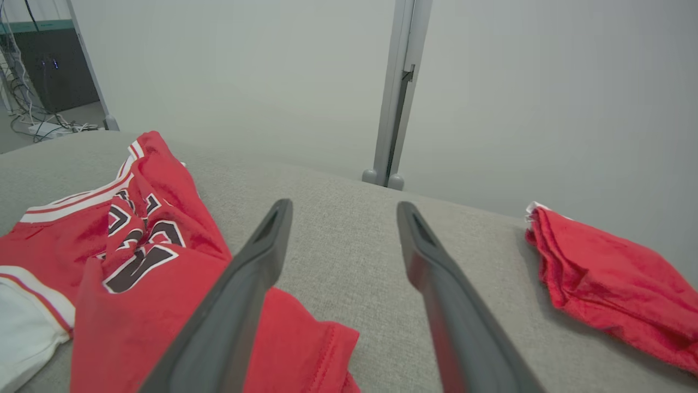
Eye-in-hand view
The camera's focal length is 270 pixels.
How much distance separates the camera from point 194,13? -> Around 634mm
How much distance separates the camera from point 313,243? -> Around 270mm
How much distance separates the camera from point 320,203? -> Around 335mm
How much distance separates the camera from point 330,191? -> Around 369mm
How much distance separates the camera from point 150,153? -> Around 315mm
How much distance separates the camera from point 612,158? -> Around 499mm
